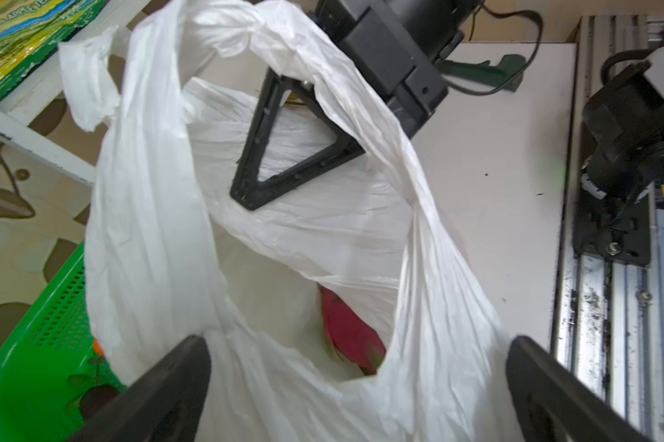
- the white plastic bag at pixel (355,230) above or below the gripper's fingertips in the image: above
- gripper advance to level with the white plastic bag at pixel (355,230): 7.9 centimeters
